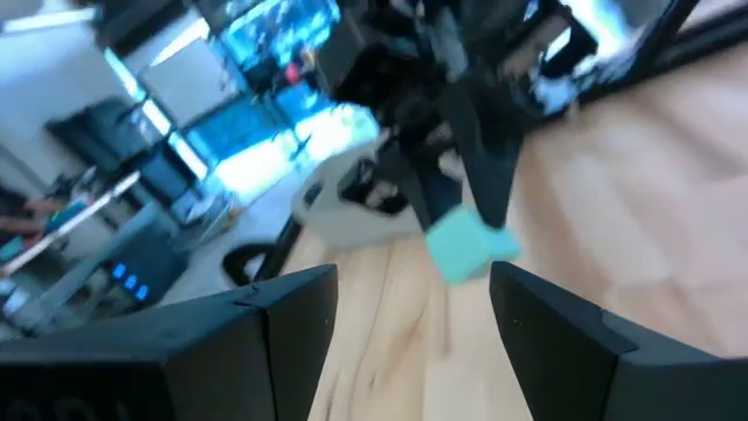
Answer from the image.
Would you need to slide right to line up with the turquoise block at pixel x=469, y=244? -> Yes.
How far is the turquoise block at pixel x=469, y=244 from where the picture was taken? -> ~18 cm.
